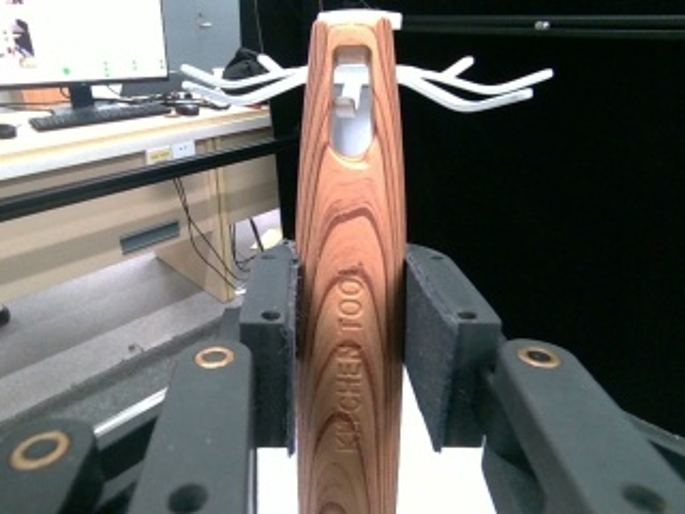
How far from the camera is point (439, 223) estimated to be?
136.5 cm

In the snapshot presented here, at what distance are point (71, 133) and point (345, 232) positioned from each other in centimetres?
145.8

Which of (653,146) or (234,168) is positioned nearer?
(653,146)

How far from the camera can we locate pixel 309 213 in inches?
3.70

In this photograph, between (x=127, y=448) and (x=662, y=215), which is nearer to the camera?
(x=127, y=448)

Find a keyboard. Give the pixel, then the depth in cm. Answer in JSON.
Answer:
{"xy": [103, 114], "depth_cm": 140.2}

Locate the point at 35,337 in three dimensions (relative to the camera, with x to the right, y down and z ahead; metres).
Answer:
(-1.083, 0.284, 1.531)

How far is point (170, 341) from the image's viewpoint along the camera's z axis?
5.102 ft

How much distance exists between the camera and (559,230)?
1.146 metres

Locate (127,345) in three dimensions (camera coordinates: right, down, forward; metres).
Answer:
(-0.736, 0.304, 1.518)

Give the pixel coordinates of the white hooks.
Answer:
(476,95)

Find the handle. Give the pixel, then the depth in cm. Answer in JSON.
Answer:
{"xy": [352, 298], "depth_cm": 9.4}

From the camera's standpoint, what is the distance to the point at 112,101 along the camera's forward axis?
1.565 meters

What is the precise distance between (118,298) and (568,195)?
5.153 feet

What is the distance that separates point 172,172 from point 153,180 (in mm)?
56

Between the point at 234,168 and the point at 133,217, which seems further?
the point at 234,168

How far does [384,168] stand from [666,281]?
3.829 ft

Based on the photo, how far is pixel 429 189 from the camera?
1.350 meters

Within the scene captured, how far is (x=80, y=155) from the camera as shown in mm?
1170

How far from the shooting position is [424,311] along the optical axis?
89 mm
